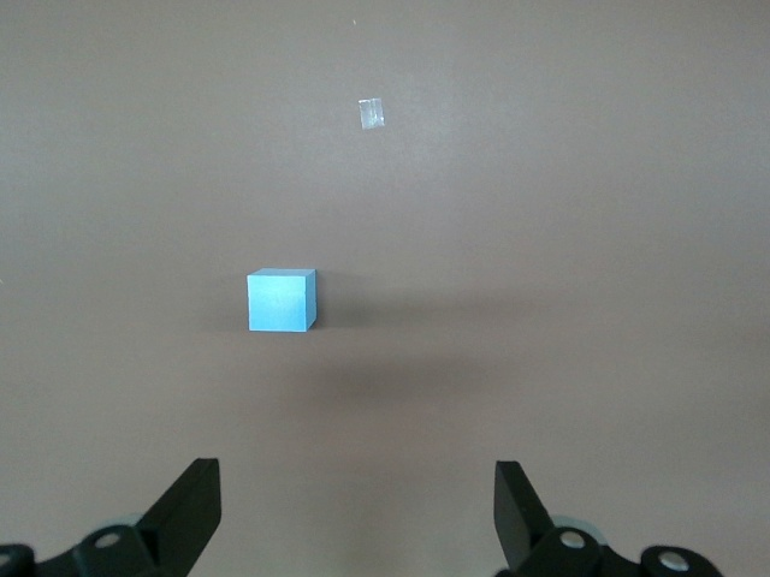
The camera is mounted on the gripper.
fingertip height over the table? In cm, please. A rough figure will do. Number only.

37

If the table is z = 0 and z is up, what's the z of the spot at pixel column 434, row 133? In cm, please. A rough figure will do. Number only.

0

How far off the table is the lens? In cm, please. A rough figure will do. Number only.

52

